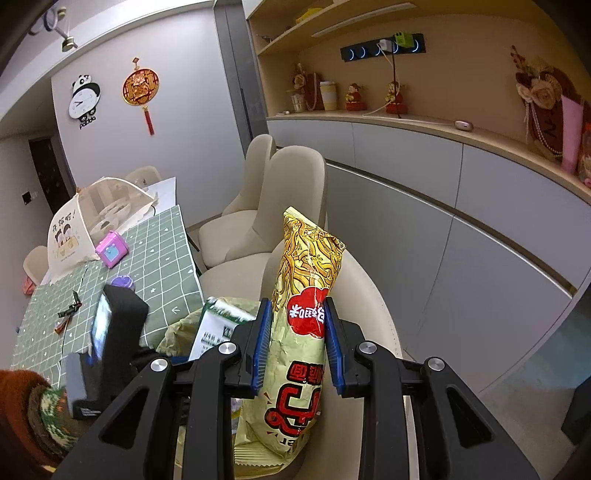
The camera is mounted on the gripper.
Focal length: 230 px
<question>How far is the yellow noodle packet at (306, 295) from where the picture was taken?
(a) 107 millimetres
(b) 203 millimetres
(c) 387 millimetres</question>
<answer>(a)</answer>
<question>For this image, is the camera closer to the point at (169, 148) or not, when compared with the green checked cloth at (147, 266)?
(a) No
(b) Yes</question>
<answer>(a)</answer>
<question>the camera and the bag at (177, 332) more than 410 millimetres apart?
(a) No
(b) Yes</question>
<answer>(a)</answer>
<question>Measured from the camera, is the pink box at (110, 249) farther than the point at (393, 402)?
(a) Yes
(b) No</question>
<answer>(a)</answer>
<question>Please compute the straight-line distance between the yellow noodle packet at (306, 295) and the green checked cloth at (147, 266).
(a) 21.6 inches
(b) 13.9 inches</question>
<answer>(a)</answer>
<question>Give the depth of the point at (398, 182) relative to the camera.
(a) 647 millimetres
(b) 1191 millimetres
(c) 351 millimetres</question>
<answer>(a)</answer>
